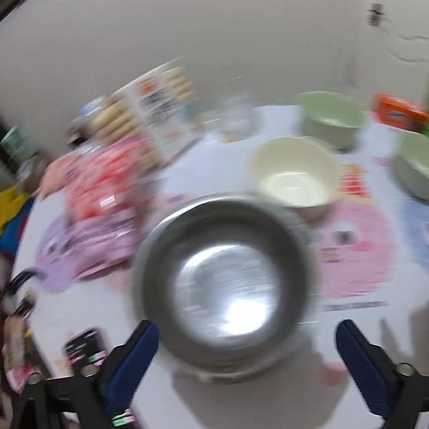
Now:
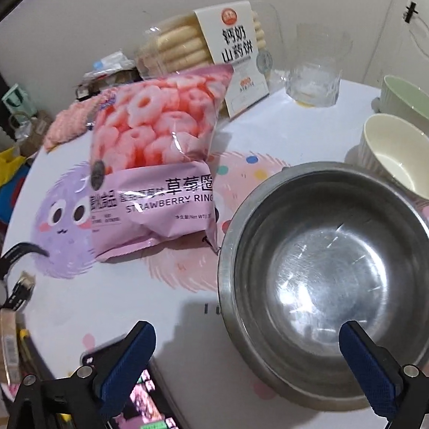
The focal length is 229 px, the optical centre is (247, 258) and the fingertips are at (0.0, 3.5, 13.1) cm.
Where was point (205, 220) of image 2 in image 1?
[133, 248]
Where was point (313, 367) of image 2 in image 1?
[207, 353]
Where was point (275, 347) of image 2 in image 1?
[181, 340]
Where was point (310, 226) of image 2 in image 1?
[208, 246]
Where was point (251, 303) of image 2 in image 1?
[155, 311]
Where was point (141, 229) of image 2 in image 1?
[93, 259]
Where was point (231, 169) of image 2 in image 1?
[160, 209]
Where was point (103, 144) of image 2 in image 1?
[71, 202]
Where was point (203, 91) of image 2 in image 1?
[124, 160]
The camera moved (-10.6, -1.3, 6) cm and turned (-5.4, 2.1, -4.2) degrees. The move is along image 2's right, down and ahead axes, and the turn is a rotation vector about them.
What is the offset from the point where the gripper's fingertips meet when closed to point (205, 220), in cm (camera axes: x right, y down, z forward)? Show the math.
Match in image 1: (133, 248)
Lens distortion: too large to triangulate
Depth ≈ 15.9 cm
Right of the camera = (x - centre x) · depth / focal length = (205 - 247) · 15.9 / 229 = -2.9 cm
Down from the camera = (y - centre y) · depth / focal length = (220 - 258) · 15.9 / 229 = -2.6 cm
From the fingertips = (right, down, depth) - fingertips = (-2.9, -2.6, 15.9) - (0.0, 3.5, 13.1) = (-2.9, -6.1, 2.8) cm
Between the fingers? no
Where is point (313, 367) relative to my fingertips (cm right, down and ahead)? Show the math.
Match in image 1: (207, 353)
Lens distortion: too large to triangulate
Depth ≈ 15.3 cm
Right of the camera ≈ 4.9 cm
Down from the camera ≈ 8.1 cm
From the fingertips = (right, down, depth) - fingertips = (4.9, 8.1, 15.3) - (0.0, 3.5, 13.1) = (4.9, 4.6, 2.2) cm
Between the fingers? no
